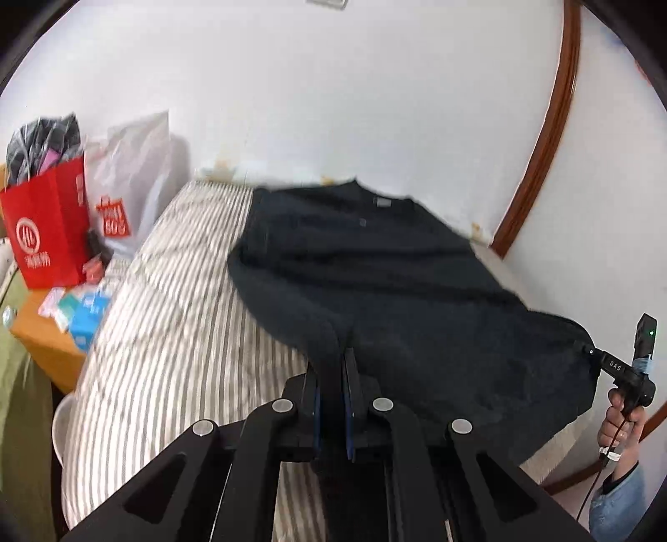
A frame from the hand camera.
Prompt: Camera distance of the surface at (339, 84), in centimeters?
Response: Approx. 42.8 centimeters.

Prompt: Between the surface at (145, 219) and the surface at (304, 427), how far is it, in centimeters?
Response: Approx. 54.2 centimeters.

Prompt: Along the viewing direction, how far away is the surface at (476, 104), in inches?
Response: Approx. 17.9 inches.

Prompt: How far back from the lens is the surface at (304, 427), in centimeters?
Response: Approx. 7.0 centimeters.

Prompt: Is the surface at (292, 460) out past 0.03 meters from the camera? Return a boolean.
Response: True

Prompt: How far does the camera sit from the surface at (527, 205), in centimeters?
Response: Approx. 63.3 centimeters.

